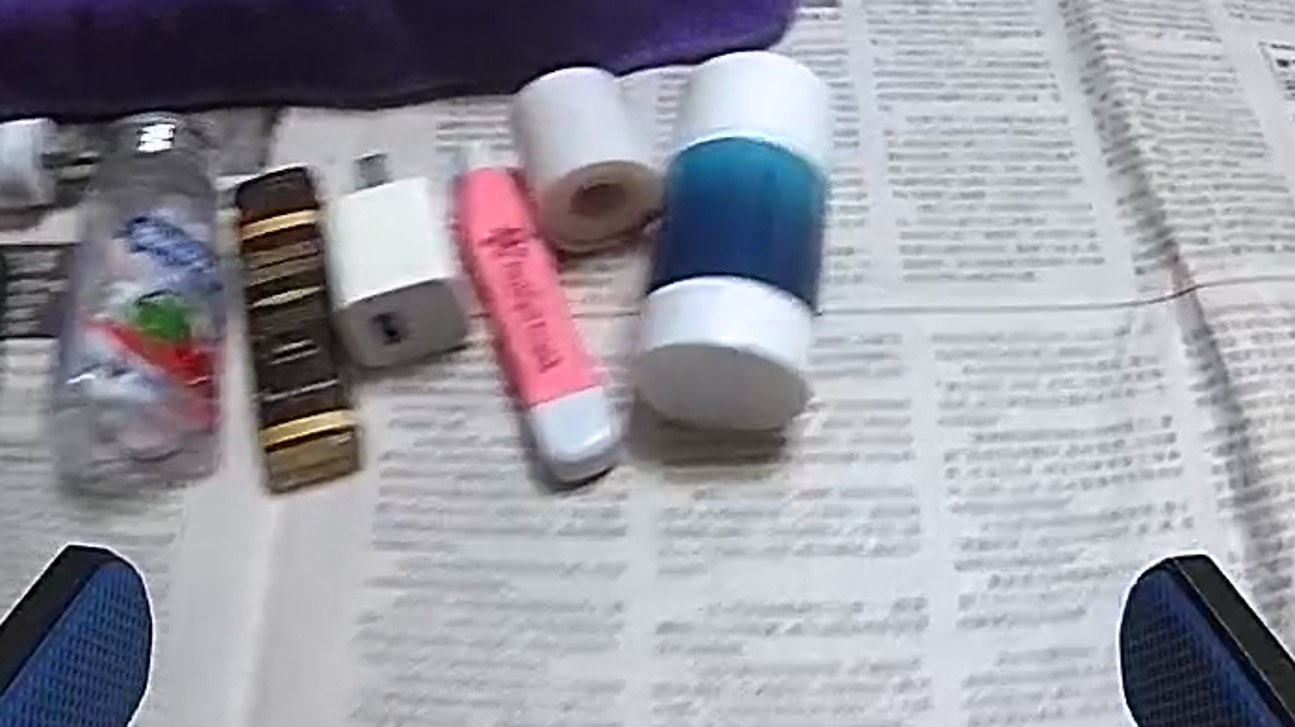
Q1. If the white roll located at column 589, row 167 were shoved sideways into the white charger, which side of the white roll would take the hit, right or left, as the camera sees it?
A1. left

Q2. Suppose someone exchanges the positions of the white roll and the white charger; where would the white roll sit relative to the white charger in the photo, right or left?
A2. left

